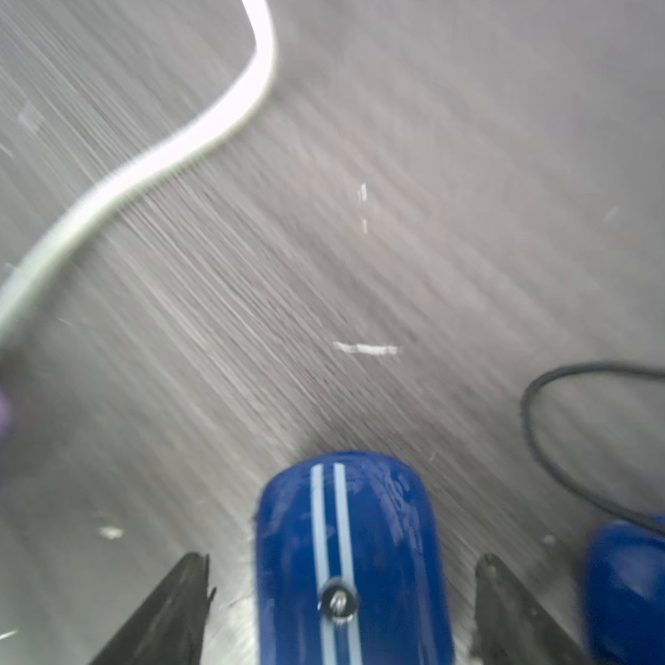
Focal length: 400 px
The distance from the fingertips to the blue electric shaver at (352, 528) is 0.016 m.
